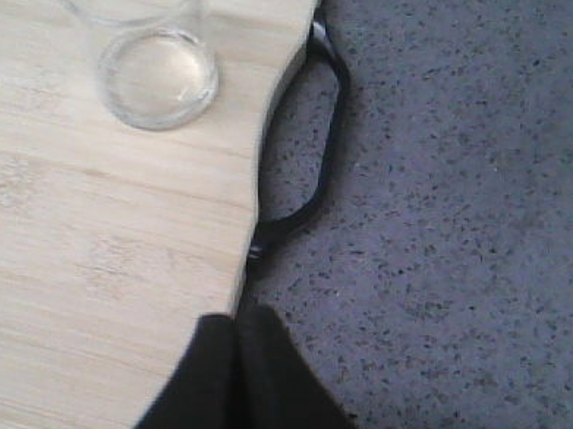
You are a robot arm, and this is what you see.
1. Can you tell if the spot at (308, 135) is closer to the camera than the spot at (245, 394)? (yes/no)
no
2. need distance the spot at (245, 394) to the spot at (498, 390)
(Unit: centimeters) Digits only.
16.5
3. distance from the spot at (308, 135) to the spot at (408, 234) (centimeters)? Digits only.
5.3
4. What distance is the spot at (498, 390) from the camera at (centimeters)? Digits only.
23.7
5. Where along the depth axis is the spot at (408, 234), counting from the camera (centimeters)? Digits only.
25.9
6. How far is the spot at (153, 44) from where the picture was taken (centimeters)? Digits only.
25.6
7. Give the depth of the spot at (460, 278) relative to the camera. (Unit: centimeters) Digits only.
25.3
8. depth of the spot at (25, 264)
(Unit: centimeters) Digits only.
23.0
